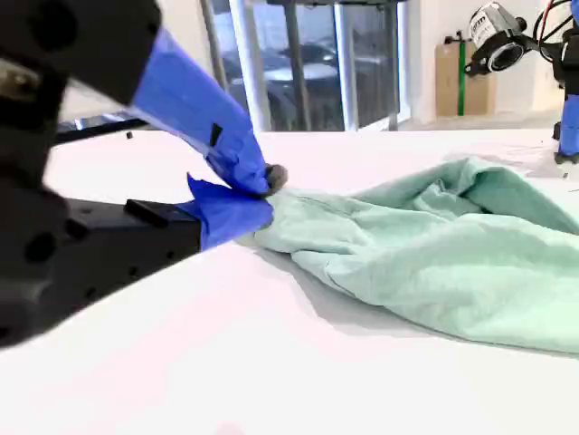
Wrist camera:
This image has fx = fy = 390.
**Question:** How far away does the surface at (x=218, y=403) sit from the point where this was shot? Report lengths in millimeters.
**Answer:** Approx. 143 mm

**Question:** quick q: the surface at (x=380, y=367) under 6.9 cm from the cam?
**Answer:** No

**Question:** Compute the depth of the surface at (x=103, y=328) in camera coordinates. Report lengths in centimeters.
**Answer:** Approx. 19.9 cm

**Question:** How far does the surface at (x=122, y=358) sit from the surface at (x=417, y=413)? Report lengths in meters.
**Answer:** Approx. 0.125 m

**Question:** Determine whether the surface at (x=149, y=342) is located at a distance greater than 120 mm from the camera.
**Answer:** Yes

